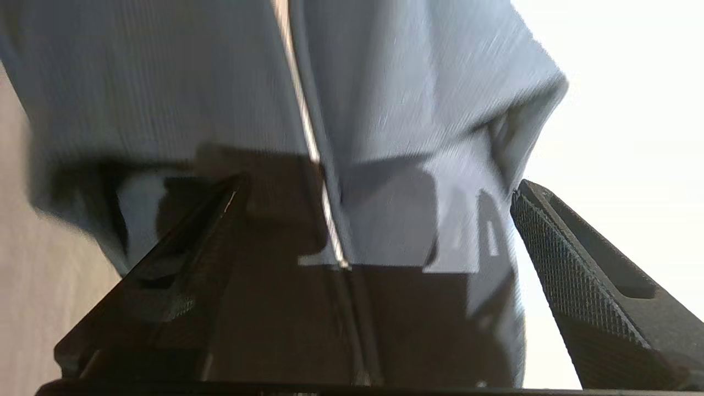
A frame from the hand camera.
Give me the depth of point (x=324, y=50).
10 cm
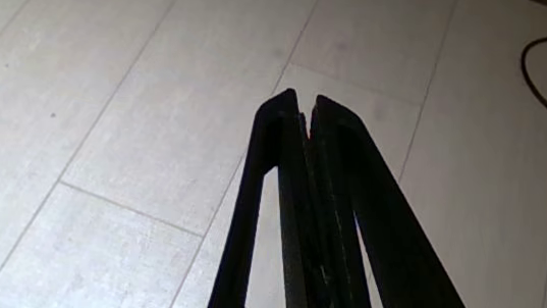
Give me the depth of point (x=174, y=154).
85 cm
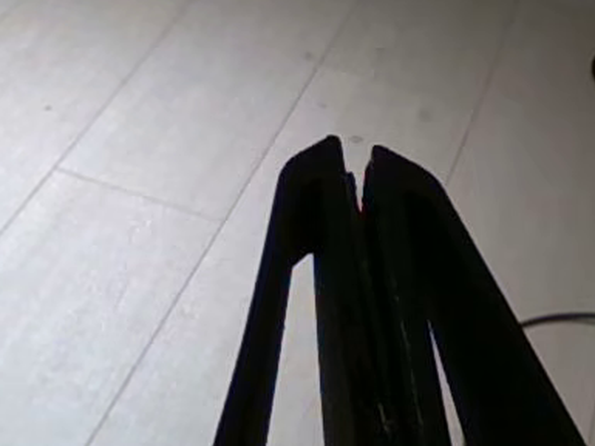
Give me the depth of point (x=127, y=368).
91 cm
